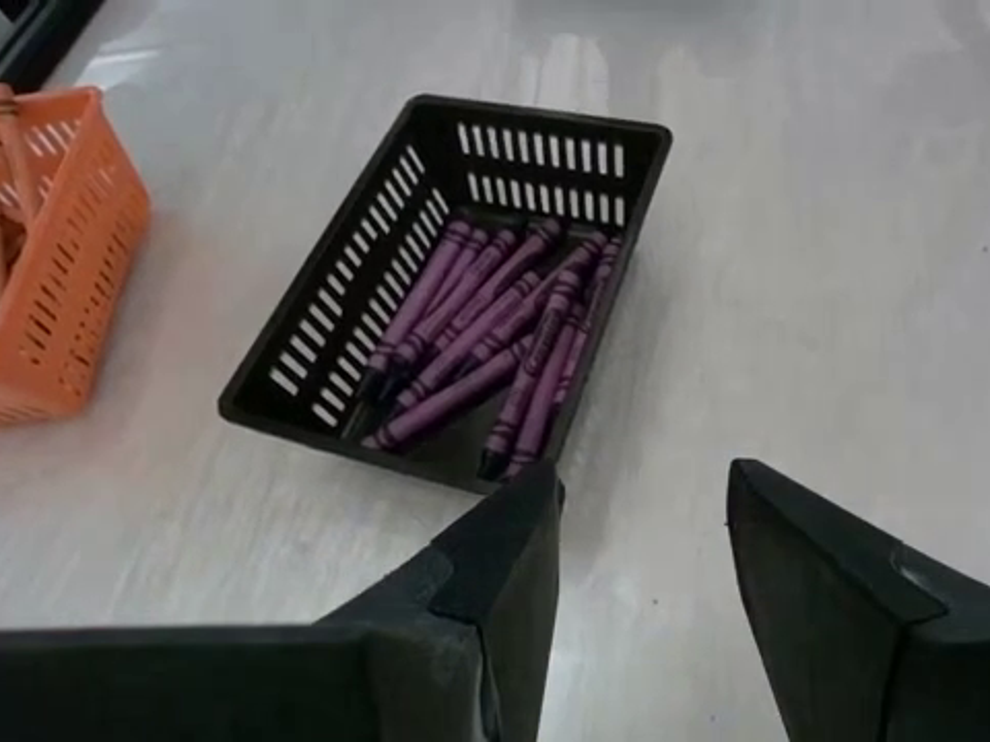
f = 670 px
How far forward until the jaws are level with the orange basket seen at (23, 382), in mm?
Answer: 137 mm
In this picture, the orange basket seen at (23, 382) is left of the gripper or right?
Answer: left
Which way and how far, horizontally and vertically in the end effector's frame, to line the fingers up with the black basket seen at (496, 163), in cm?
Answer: left by 4.9 cm / up by 4.3 cm
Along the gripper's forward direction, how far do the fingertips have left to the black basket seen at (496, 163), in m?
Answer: 0.211 m
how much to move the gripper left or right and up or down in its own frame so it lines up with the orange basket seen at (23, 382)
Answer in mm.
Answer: left by 222 mm / down by 32 mm
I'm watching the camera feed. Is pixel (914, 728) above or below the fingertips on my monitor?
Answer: below
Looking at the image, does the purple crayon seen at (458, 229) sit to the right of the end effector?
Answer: nope
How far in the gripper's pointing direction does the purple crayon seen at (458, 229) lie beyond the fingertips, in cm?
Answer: 20.5 cm
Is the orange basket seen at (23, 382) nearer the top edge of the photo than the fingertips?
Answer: yep
